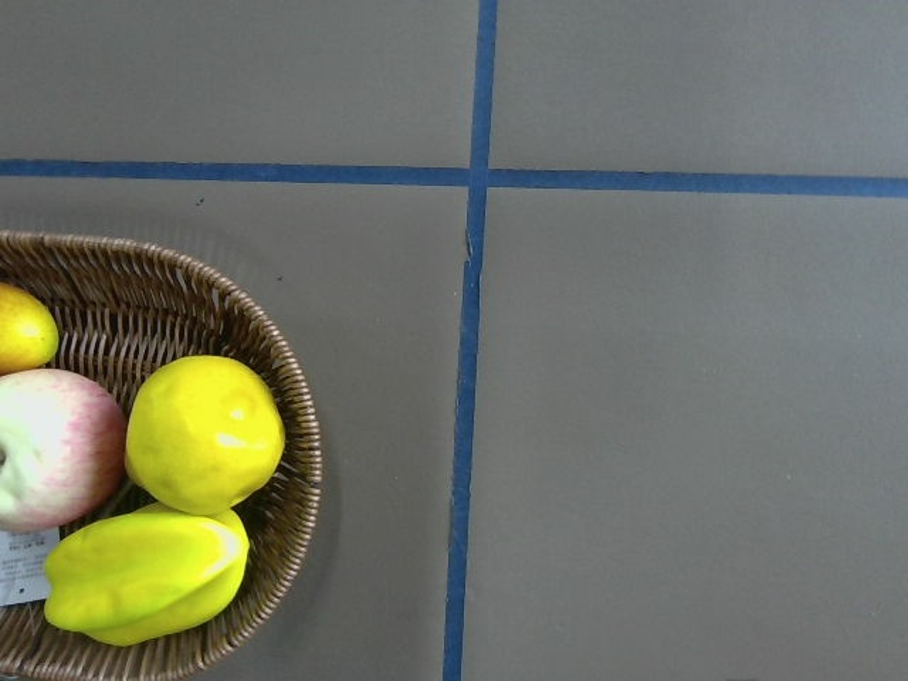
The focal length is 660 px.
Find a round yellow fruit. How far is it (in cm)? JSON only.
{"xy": [206, 426], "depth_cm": 29.7}
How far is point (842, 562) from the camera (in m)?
0.341
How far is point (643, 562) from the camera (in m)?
0.351
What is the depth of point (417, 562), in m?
0.362
